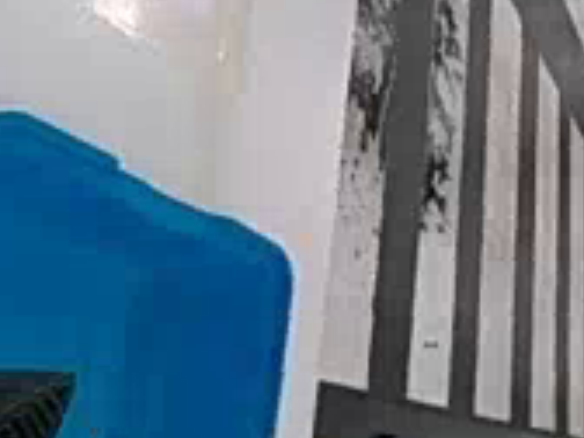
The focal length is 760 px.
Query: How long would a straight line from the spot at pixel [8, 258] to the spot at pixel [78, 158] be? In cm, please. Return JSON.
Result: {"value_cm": 8.4}
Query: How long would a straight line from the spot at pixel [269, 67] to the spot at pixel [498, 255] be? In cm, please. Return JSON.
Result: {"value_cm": 321.5}
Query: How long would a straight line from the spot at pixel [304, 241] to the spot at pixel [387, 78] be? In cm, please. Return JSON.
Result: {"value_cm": 208.5}
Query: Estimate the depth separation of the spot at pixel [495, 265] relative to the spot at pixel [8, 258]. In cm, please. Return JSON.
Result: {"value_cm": 320.0}
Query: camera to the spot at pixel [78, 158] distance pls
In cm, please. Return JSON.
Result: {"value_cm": 34.3}
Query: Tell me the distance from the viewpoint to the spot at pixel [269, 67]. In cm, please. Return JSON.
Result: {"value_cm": 60.5}
